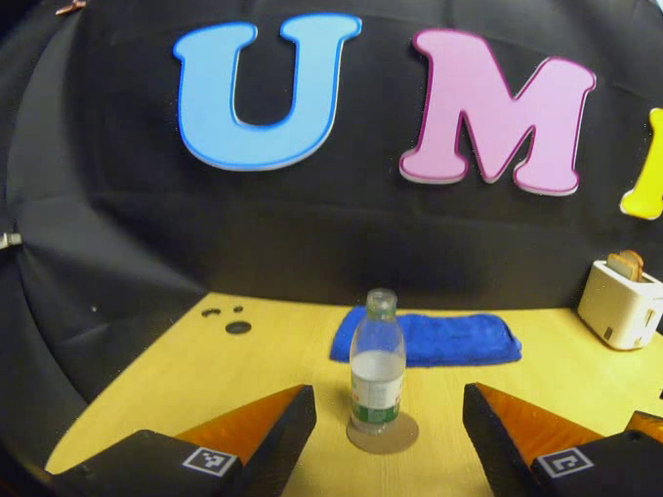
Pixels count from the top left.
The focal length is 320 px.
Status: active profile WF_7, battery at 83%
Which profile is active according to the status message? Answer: WF_7
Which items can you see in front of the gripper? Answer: A bottle, a blue cloth, a toy toaster and big colourful letters
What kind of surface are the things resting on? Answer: A light yellowish wooden tabletop
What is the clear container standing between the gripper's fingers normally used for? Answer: Holding drinks
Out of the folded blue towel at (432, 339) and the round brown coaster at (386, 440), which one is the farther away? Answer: The folded blue towel.
